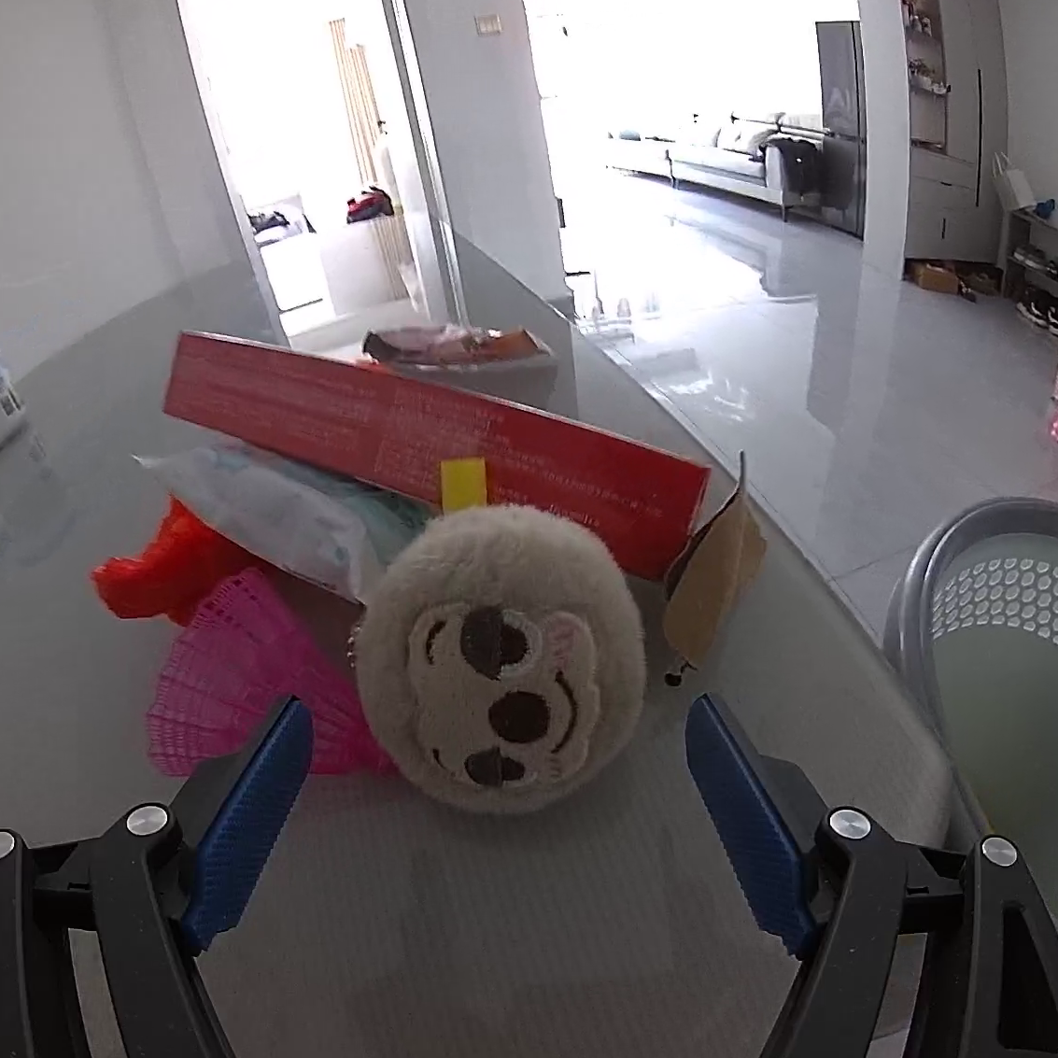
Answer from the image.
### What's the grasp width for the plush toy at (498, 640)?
For the plush toy at (498, 640), the width is 6.5 centimeters.

